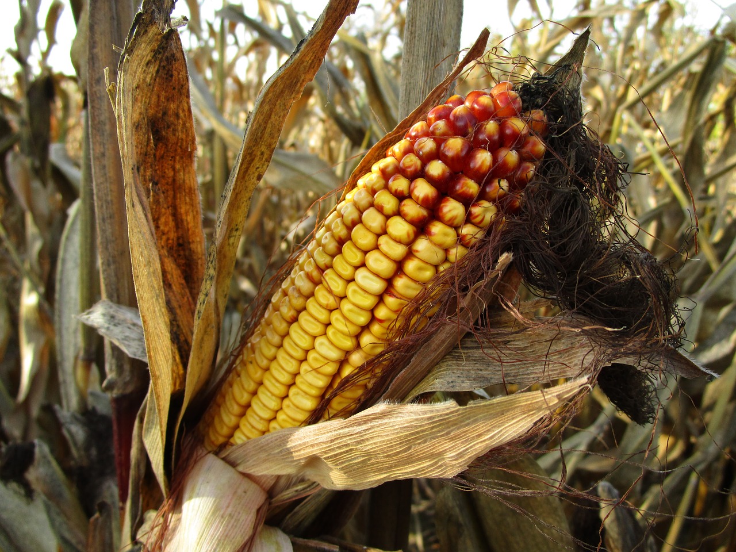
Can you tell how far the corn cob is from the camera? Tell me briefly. About 22.0 cm from the camera.
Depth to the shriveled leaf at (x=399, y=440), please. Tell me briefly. Looks like 20.6 cm.
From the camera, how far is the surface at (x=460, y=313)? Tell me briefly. The surface at (x=460, y=313) sits about 21.9 cm away.
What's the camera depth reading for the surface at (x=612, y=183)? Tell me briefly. 23.0 cm.
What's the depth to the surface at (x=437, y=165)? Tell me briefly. Estimated at 21.3 cm.
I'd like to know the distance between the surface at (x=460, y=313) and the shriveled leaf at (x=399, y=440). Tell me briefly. Just about 4.8 cm.
